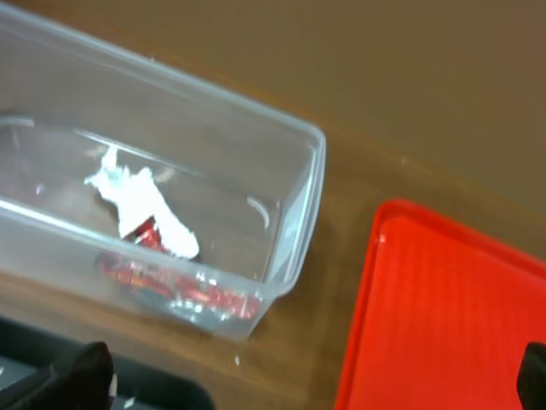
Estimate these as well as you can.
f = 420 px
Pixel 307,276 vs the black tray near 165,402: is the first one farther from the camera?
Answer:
yes
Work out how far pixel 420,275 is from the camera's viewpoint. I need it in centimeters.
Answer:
about 42.0 cm
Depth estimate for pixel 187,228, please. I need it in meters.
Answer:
about 0.385 m
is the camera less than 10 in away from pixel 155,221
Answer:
no
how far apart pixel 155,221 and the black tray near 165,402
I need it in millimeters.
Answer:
about 133 mm
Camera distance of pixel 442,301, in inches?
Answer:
about 15.9 in
